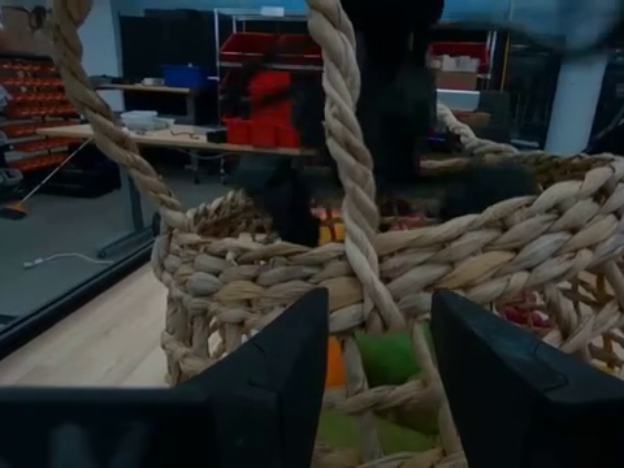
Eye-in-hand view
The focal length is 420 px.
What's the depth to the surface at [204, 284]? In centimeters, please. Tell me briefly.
The surface at [204, 284] lies at roughly 17.5 cm from the camera.

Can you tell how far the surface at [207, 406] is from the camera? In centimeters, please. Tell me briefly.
Seen from the camera, the surface at [207, 406] lies at a depth of 3.7 cm.

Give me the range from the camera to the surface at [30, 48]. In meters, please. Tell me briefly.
The surface at [30, 48] is at a depth of 3.809 m.

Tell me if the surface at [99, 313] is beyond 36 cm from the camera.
yes

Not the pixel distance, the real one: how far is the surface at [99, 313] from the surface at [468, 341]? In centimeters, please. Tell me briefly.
The surface at [99, 313] and the surface at [468, 341] sit about 52.0 cm from each other.

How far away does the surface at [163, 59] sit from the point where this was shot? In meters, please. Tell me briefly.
The surface at [163, 59] appears at a camera distance of 3.876 m.

